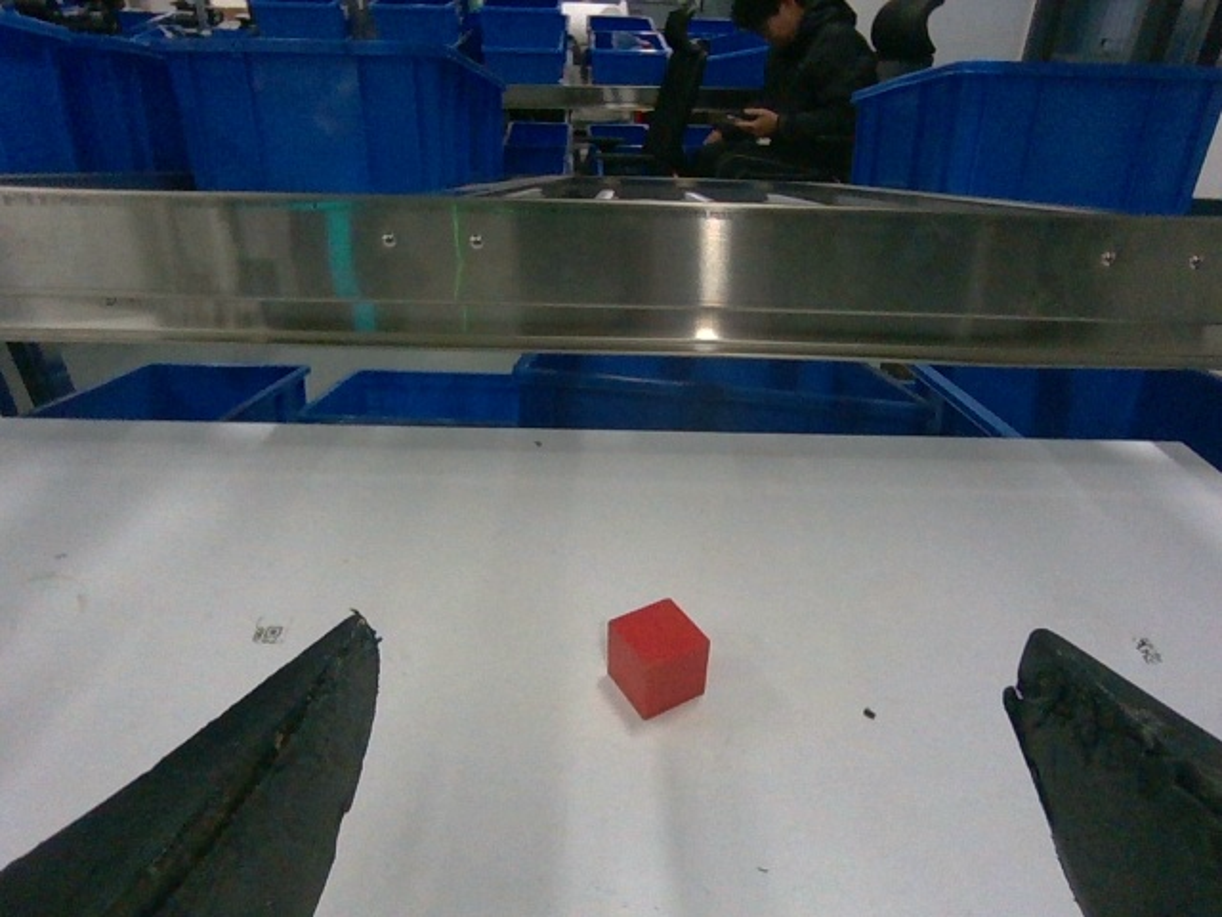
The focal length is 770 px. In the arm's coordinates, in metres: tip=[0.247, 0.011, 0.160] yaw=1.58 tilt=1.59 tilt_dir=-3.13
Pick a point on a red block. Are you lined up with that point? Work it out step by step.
Red block: pixel (655, 644)
Where the gripper would land if lowered straight down: below the image
Offset right in the image ≈ 0.004 m
Offset up in the image ≈ 0.190 m
Image right, in the arm's axes = (cos(yaw), sin(yaw)) = (cos(1.58), sin(1.58)) = (-0.009, 1.000)
Image up, in the arm's axes = (-sin(yaw), cos(yaw)) = (-1.000, -0.009)
Move = offset right · image right + offset up · image up = 0.004 · (-0.009, 1.000) + 0.190 · (-1.000, -0.009) = (-0.190, 0.002) m
Target = tip + move = (0.247, 0.011) + (-0.190, 0.002) = (0.057, 0.013) m
Distance to move = √((-0.190)² + 0.002²) = 0.190 m
Lined up (within 0.02 m)? 0.190 ≥ 0.02, so no
